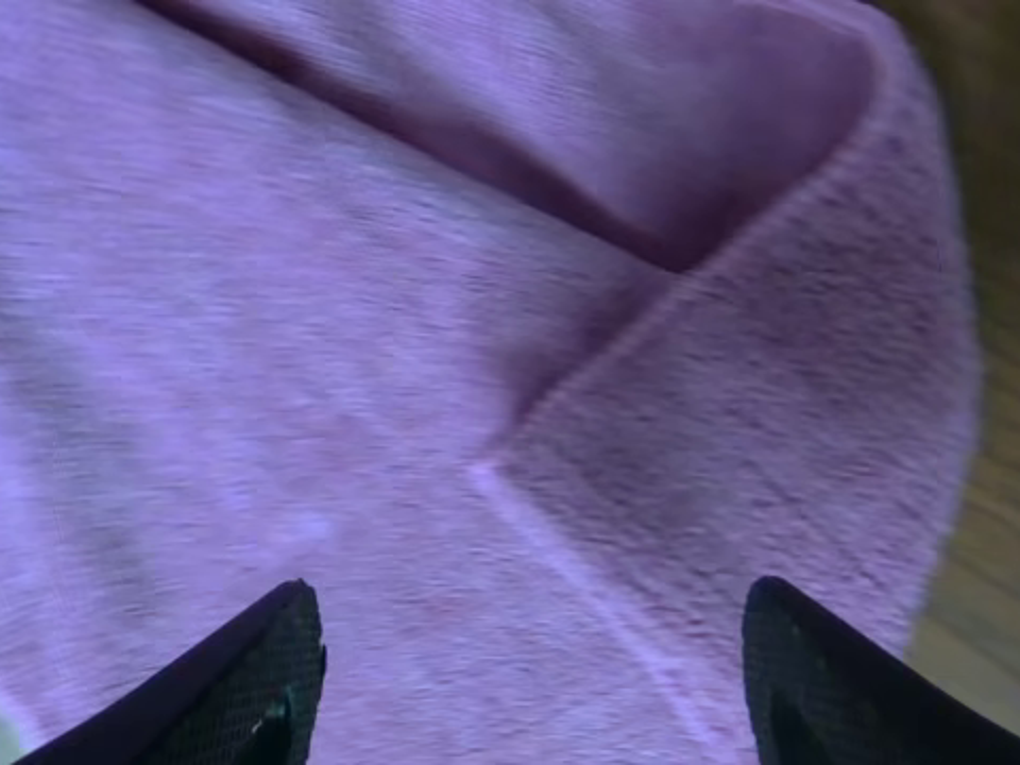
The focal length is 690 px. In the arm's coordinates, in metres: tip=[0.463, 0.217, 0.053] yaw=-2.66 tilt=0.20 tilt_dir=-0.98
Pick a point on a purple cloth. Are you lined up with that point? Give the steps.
Purple cloth: at (432, 304)
Going straight down, the gripper lands at: (528, 490)
Gap right in the picture ~ -0.021 m
Gap up in the picture ~ 0.037 m
Picture right, in the arm's axes = (cos(yaw), sin(yaw)) = (cos(-2.66), sin(-2.66)) = (-0.886, -0.463)
Picture up, in the arm's axes = (-sin(yaw), cos(yaw)) = (0.463, -0.886)
Move = gap right * picture right + gap up * picture up = -0.021 * (-0.886, -0.463) + 0.037 * (0.463, -0.886) = (0.036, -0.023) m
Target = tip + move = (0.463, 0.217) + (0.036, -0.023) = (0.499, 0.194) m
Distance to move = sqrt(0.036**2 + (-0.023)**2) = 0.043 m
Lined up (within 0.02 m)? 0.043 >= 0.02, so no
